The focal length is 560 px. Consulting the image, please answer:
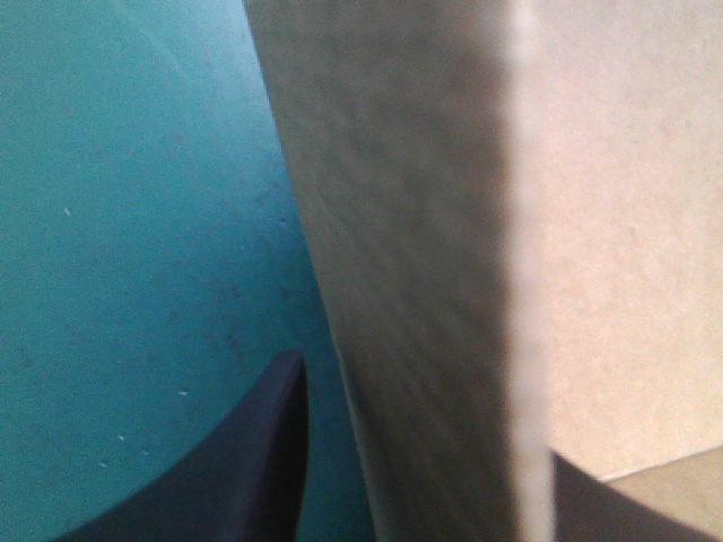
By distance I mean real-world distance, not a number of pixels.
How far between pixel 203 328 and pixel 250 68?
95mm

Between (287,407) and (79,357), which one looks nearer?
(287,407)

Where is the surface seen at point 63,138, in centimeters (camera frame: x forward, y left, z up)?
(19.6, 10.2, 3.7)

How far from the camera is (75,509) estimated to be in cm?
21.9

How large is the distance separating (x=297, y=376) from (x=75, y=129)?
0.467 ft

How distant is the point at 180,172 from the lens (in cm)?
19.9

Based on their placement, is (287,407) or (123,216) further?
(123,216)

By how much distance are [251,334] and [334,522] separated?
83 millimetres

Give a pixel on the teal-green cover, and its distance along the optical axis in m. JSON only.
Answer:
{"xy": [114, 226], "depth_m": 0.201}

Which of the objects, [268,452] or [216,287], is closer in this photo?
[268,452]

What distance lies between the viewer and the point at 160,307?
206 millimetres

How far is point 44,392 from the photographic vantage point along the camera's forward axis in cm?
21.1

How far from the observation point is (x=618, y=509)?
0.06 m

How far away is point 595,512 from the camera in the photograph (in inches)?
2.47

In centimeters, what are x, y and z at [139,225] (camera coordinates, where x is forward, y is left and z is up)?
(20.1, 7.8, 0.6)

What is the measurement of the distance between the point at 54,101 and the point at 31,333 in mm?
85

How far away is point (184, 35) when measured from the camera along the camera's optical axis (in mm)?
191

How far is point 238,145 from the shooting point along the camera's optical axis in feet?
0.65
